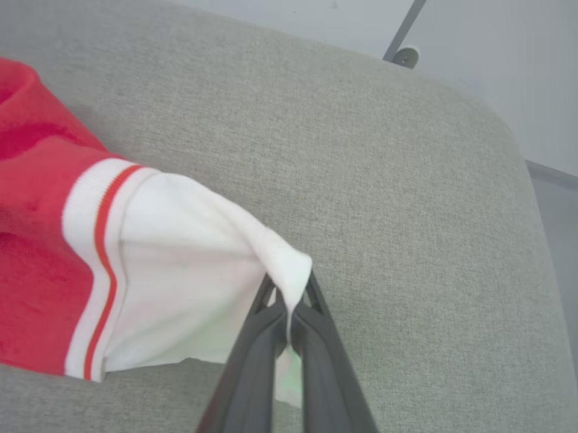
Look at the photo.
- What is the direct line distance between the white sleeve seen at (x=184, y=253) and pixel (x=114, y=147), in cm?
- 10 centimeters.
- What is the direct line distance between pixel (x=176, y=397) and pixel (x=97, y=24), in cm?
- 28 centimeters.
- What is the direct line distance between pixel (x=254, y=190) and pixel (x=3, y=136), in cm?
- 14 centimeters.
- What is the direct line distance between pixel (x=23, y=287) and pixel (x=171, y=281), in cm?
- 7 centimeters.
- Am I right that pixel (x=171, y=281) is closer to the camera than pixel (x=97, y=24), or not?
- Yes.
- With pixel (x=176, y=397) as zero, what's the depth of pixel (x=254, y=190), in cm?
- 5 centimeters.
